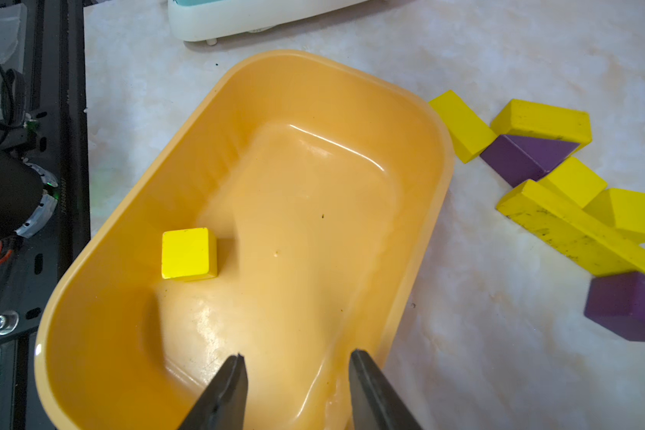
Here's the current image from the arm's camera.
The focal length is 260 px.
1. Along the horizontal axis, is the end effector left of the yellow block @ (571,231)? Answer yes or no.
yes
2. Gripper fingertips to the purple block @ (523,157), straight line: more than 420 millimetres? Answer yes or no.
no
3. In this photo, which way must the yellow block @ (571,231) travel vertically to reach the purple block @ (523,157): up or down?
up
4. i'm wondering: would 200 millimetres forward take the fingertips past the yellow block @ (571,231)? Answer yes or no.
yes
